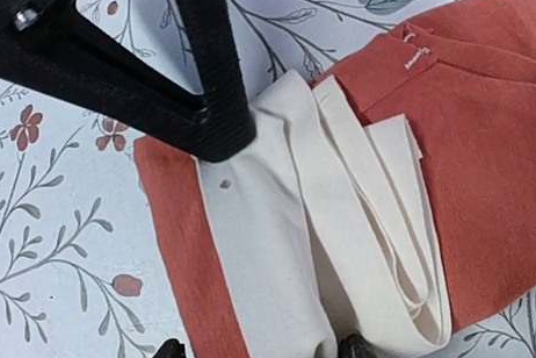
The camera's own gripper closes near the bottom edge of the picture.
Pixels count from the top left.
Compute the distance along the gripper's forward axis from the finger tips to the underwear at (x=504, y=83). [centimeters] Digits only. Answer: 3.6
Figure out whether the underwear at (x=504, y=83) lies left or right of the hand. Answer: right
